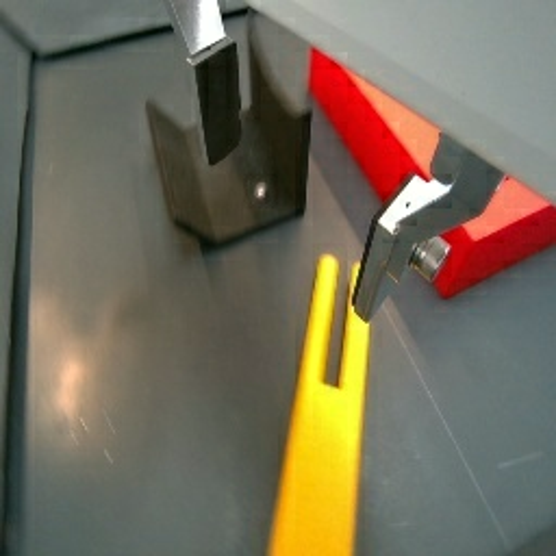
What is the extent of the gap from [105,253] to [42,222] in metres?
0.068

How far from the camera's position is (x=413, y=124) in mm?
257

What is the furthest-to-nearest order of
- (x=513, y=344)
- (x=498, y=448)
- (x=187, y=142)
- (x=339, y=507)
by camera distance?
(x=187, y=142), (x=513, y=344), (x=498, y=448), (x=339, y=507)

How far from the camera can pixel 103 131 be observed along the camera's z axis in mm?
342

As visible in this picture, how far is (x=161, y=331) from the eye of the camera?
23.8 cm

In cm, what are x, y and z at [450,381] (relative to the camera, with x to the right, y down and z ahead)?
(11.6, 5.0, 21.8)

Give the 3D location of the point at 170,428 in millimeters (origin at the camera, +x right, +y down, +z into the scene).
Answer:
(-62, 70, 207)

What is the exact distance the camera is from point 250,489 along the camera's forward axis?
0.627 ft

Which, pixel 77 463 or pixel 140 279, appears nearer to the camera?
pixel 77 463

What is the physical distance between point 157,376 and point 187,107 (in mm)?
229

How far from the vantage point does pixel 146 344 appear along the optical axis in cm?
23.4

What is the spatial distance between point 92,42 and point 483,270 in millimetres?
462

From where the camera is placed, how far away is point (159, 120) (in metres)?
0.295

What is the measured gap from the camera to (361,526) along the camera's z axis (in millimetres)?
182

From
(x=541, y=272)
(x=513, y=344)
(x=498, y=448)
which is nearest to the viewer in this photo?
(x=498, y=448)

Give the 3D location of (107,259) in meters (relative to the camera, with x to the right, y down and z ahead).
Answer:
(-0.130, -0.011, 0.268)

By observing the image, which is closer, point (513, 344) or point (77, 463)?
point (77, 463)

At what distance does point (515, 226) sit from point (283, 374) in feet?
0.549

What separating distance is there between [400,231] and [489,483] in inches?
5.96

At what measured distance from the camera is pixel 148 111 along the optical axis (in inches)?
11.49

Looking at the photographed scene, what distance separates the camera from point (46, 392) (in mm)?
219

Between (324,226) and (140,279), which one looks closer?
(140,279)
